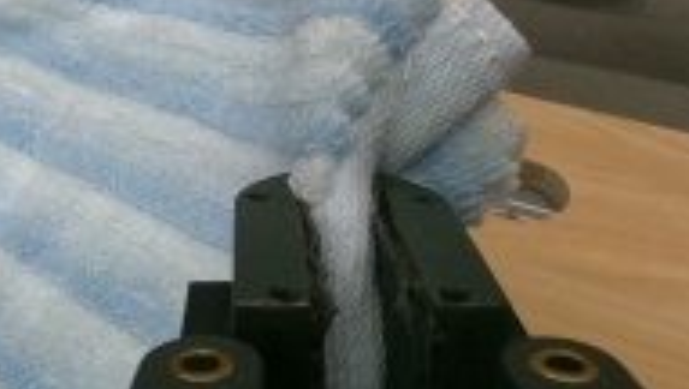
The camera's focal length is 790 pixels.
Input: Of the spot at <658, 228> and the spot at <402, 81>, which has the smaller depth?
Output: The spot at <402, 81>.
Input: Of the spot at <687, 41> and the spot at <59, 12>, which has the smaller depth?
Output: The spot at <59, 12>.
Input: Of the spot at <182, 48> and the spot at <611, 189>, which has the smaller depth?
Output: The spot at <182, 48>.
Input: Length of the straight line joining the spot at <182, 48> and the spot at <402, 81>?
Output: 63 mm.
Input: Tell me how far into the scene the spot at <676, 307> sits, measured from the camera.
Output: 352 mm.
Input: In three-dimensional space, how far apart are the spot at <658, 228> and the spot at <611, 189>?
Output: 33 mm.
